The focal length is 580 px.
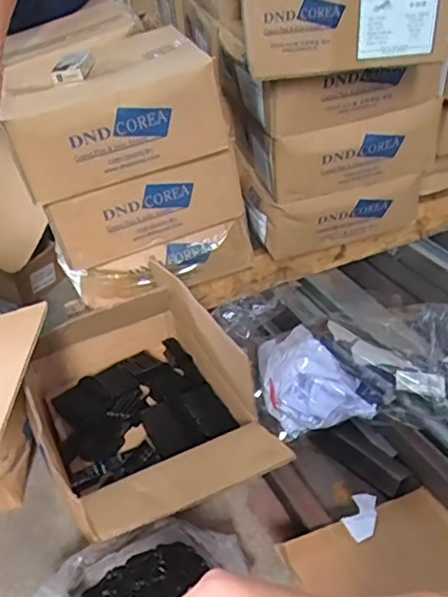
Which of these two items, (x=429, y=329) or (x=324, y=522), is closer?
(x=324, y=522)

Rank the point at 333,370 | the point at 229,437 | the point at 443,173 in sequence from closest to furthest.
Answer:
the point at 229,437 < the point at 333,370 < the point at 443,173

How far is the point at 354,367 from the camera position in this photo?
2.992 feet

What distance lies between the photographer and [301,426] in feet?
3.01

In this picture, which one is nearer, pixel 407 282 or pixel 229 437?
pixel 229 437

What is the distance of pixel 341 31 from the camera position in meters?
0.76

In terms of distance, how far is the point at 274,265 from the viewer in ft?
3.73

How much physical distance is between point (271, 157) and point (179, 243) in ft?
0.69

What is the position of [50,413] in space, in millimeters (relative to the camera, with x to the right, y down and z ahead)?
(-301, 199, 999)

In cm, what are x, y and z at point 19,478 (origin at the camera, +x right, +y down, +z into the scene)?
(-32.2, 28.3, 90.7)

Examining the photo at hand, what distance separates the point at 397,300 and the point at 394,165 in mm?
256

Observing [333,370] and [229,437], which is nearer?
[229,437]

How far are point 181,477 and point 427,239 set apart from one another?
79.2cm

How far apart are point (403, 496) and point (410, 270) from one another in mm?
499

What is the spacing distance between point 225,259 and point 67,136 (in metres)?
0.36

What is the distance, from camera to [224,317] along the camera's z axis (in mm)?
1033

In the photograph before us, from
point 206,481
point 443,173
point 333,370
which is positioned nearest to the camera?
point 206,481

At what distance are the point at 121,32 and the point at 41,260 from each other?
0.49m

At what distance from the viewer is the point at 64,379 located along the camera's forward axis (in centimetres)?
103.8

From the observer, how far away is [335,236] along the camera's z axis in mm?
1096

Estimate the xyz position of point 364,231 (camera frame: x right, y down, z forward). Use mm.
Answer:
(274, -130, 1128)

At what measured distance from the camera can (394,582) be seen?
0.78 m

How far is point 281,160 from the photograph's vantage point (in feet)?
3.13
